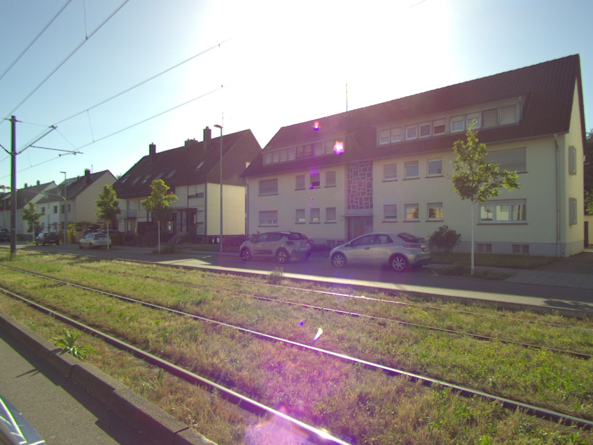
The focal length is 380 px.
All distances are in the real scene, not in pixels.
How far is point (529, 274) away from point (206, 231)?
3078cm

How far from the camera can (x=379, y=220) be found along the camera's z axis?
82.4 feet

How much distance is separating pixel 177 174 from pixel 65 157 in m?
22.5

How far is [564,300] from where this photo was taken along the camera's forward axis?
7966 mm

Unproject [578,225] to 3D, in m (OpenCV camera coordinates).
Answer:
(16.84, 0.20, 22.13)

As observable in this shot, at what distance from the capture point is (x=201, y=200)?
39065mm

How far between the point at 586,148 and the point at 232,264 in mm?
24747

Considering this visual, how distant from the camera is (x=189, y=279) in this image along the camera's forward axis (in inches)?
457

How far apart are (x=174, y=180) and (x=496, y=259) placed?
34.9m

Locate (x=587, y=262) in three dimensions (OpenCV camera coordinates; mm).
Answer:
(12626, 1712, 16087)

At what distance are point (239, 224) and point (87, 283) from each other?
3013 centimetres

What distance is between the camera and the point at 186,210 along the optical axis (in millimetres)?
40658

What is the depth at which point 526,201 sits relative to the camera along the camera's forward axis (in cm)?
1942

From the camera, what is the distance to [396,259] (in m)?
13.7

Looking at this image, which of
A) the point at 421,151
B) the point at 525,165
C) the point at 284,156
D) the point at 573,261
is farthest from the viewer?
the point at 284,156

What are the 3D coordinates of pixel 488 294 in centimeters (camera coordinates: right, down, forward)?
(458, 166, 886)

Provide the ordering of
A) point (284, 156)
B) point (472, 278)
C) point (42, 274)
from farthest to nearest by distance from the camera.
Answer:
point (284, 156), point (42, 274), point (472, 278)

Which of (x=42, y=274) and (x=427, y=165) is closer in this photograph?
(x=42, y=274)

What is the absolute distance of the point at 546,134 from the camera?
18.1 metres

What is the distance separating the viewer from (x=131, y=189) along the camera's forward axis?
160 ft

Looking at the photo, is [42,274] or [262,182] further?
[262,182]

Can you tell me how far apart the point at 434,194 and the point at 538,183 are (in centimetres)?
542

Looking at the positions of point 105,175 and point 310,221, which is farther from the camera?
point 105,175
